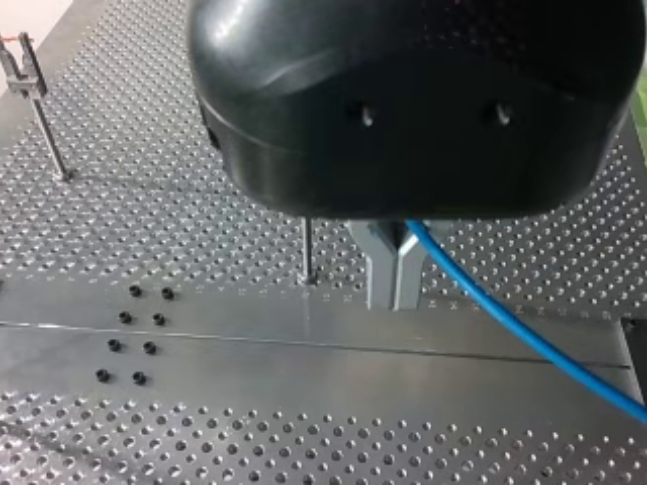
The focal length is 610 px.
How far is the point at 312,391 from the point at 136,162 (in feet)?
1.173

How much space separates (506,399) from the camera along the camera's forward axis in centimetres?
50.3

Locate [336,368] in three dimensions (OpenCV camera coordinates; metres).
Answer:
(0.011, 0.108, 0.523)

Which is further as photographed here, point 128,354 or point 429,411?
point 128,354

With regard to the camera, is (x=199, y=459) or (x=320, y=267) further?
(x=320, y=267)

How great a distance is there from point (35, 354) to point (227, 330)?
16.1 cm

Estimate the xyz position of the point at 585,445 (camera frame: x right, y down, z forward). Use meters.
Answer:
(0.206, 0.160, 0.475)

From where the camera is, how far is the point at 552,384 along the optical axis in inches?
20.17

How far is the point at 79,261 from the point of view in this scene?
0.607m

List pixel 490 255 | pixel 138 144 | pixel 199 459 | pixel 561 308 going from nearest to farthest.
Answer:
pixel 199 459
pixel 561 308
pixel 490 255
pixel 138 144

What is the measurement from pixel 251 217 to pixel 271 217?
0.021 meters

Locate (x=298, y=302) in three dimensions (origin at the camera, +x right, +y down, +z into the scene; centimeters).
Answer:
(-2.4, 5.6, 57.4)

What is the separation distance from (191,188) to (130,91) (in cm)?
21.3

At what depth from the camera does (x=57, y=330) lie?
0.551 m

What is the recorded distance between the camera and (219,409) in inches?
19.56

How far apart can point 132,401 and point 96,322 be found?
92 millimetres

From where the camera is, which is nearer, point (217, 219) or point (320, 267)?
point (320, 267)

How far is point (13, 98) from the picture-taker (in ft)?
2.607

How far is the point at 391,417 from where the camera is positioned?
492 mm

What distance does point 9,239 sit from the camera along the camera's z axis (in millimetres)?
626

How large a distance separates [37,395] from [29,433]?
33mm

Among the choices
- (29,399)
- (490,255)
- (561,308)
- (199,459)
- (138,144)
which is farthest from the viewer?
(138,144)

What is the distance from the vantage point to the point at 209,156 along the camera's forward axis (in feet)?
2.358
